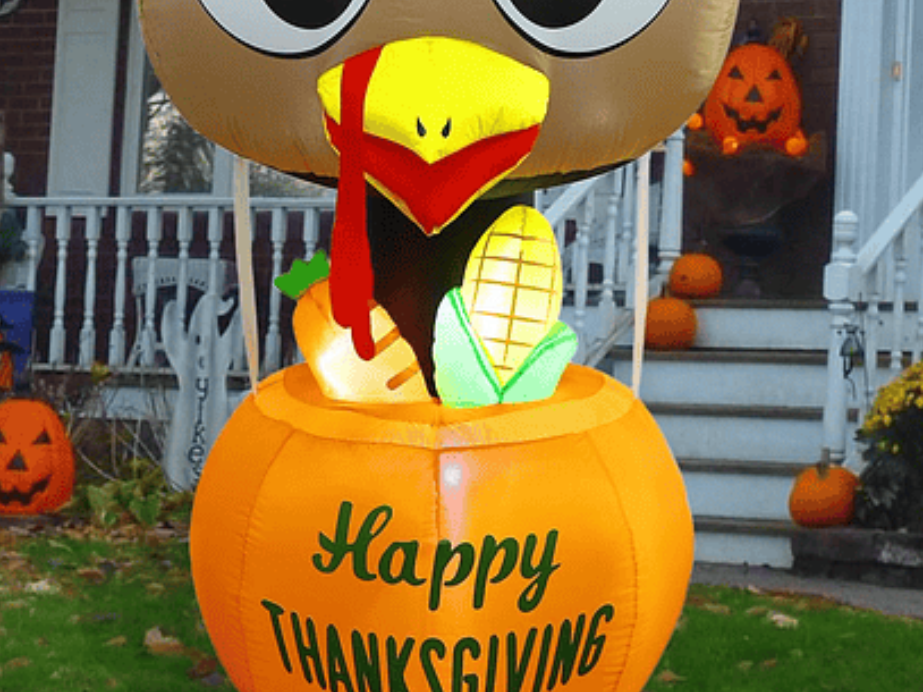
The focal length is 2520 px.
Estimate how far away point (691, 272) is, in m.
10.141
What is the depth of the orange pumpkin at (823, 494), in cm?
867.2
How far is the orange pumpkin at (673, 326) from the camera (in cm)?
985.2
